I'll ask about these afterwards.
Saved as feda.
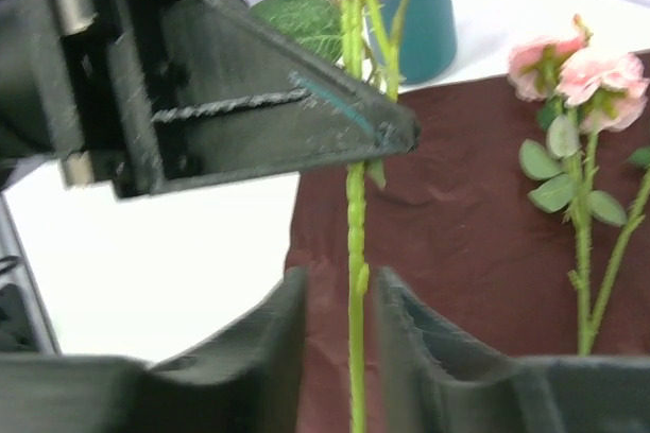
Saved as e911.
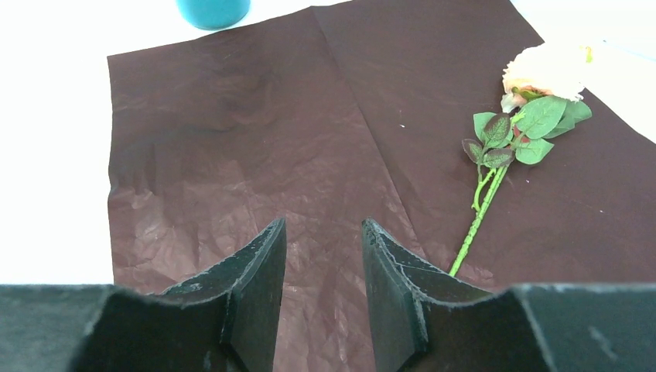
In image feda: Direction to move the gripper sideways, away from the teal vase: left.
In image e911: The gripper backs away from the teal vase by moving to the right.
